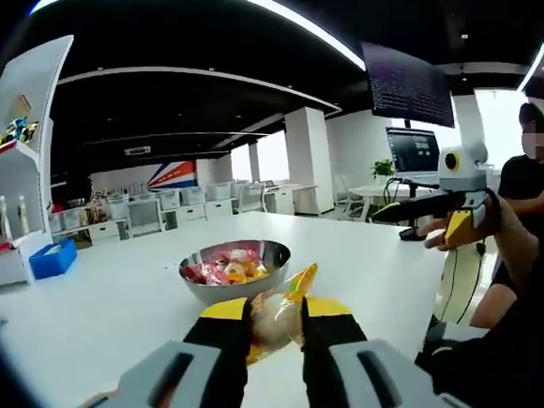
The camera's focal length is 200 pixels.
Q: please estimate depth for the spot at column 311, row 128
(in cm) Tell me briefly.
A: The camera sees the spot at column 311, row 128 at a depth of 421.7 cm.
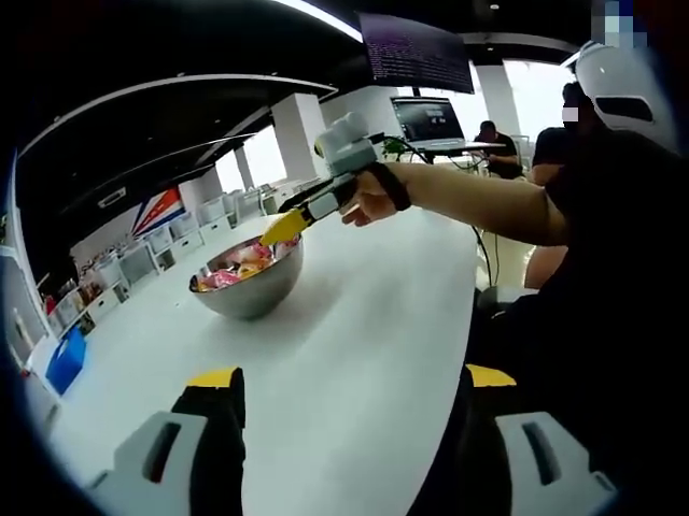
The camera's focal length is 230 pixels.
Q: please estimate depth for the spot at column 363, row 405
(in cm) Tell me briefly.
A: The camera sees the spot at column 363, row 405 at a depth of 16.7 cm.
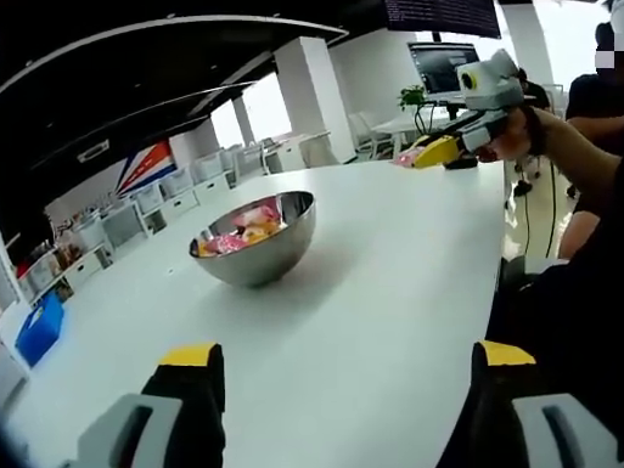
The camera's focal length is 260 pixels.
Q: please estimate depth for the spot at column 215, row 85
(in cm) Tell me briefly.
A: The camera sees the spot at column 215, row 85 at a depth of 485.4 cm.
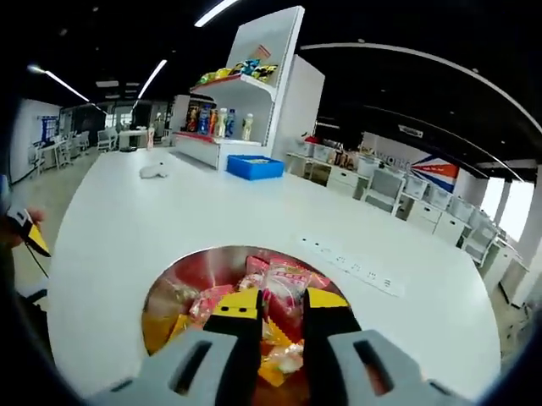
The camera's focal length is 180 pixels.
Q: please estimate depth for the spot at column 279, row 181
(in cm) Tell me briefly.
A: The camera sees the spot at column 279, row 181 at a depth of 91.8 cm.
